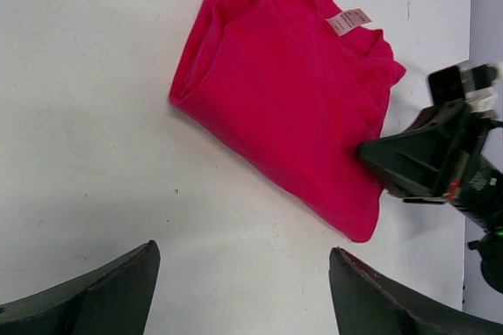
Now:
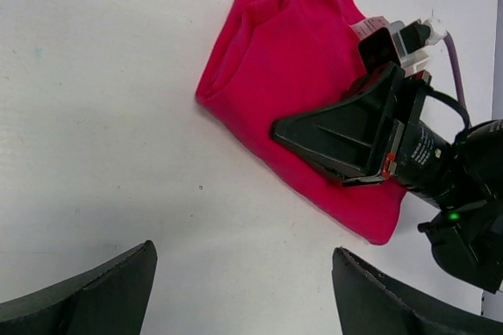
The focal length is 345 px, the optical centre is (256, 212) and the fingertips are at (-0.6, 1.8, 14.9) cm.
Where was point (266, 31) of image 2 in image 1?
[239, 27]
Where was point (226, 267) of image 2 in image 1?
[207, 271]
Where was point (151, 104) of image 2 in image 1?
[119, 106]
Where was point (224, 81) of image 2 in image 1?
[197, 79]
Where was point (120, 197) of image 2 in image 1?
[88, 205]
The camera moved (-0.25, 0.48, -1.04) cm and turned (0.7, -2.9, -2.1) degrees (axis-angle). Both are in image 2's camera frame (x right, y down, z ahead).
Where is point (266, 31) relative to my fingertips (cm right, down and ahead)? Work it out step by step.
Same point in image 1: (239, 27)
Lens distortion: small
Without the rotation = (239, 27) rotated by (-0.7, 2.9, 2.1) degrees = (263, 32)
Parallax in x = 263 - 266 = -3 px, too small to triangulate
Estimated depth: about 25.9 cm
Right of the camera: about 0.7 cm
Down from the camera: about -13.8 cm
From the fingertips = (right, down, depth) - fingertips = (0.7, -13.8, 25.9) - (-0.6, 1.8, 14.9) = (1.3, -15.6, 11.0) cm
Between the fingers? no
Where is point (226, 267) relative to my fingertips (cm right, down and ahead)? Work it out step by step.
Same point in image 1: (207, 271)
Lens distortion: small
Without the rotation = (207, 271) rotated by (-0.7, 2.9, 2.1) degrees = (222, 273)
Parallax in y = 273 - 267 = 6 px, too small to triangulate
Estimated depth: about 28.3 cm
Right of the camera = (x - centre x) * depth / focal length = (226 - 256) * 28.3 / 345 = -2.5 cm
Down from the camera = (y - centre y) * depth / focal length = (267 - 212) * 28.3 / 345 = 4.5 cm
From the fingertips = (right, down, depth) - fingertips = (-2.5, 4.5, 28.3) - (-0.6, 1.8, 14.9) = (-1.9, 2.7, 13.4) cm
Between the fingers? no
